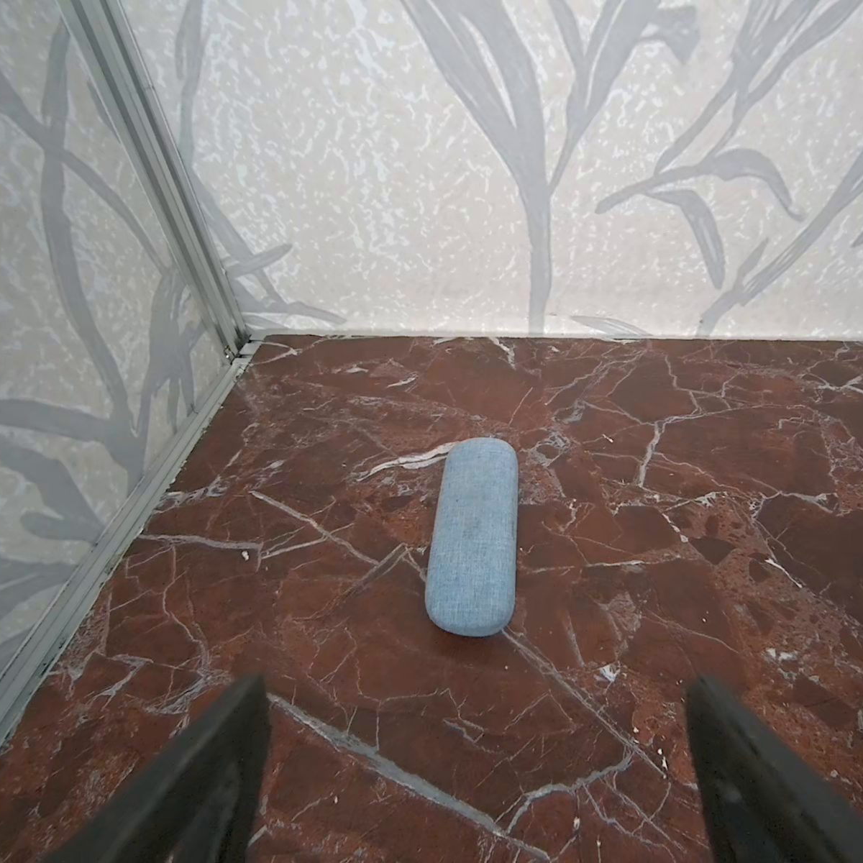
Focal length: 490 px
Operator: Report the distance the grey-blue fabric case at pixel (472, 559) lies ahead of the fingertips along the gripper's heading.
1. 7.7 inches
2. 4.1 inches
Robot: 1.
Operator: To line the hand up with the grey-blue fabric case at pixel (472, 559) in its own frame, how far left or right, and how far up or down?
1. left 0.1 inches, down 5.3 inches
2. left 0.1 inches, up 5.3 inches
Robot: 1.
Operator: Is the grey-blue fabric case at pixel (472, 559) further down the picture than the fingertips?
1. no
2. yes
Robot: 1.
